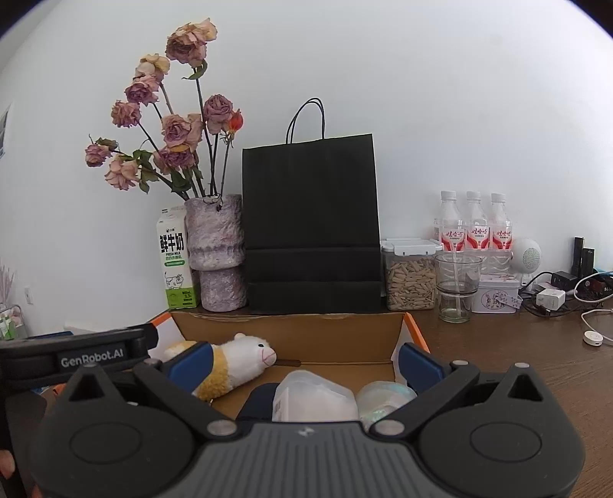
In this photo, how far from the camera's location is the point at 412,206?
0.569 meters

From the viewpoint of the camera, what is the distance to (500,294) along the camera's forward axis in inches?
17.46

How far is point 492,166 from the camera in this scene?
0.509 meters

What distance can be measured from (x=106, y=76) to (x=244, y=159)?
74.5 centimetres

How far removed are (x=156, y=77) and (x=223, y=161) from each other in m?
0.250

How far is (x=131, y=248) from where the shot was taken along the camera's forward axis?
2.371 ft

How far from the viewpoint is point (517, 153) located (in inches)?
19.17

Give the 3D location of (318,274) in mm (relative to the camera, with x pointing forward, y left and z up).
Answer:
(524, -21, 5)

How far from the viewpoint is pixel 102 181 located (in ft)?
2.279

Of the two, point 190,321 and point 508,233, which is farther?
point 508,233

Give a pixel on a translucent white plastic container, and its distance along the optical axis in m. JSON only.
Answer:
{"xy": [314, 398], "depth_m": 0.194}

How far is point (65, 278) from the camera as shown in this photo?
0.826 meters

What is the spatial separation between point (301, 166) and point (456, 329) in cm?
39.3

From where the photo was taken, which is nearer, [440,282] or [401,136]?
[440,282]

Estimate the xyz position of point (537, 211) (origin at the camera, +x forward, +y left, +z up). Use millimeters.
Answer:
(506, -554, 157)

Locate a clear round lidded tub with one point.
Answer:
(383, 398)

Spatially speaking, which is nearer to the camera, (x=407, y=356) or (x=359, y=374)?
(x=407, y=356)

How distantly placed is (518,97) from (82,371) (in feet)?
2.763

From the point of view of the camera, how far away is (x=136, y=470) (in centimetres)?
3.7
